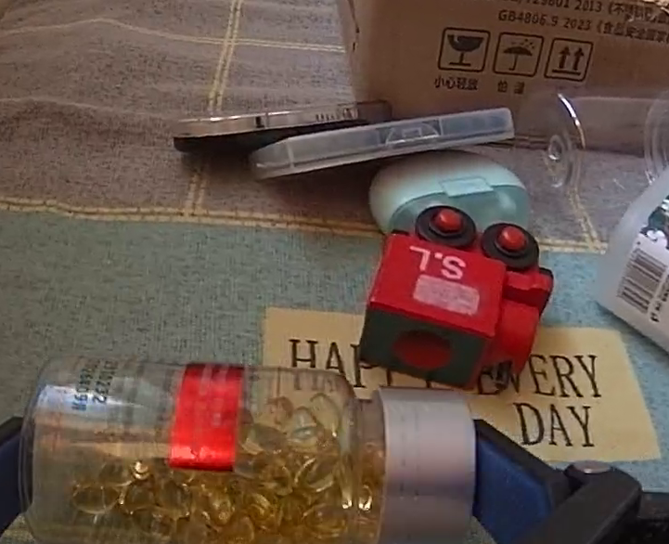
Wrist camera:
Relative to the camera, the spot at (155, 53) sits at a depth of 32.7 cm.
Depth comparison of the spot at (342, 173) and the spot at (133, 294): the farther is the spot at (342, 173).
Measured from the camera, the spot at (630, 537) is 8.8 cm away.
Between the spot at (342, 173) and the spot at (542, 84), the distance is 10.0 cm.
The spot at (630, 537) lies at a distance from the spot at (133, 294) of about 17.0 cm.
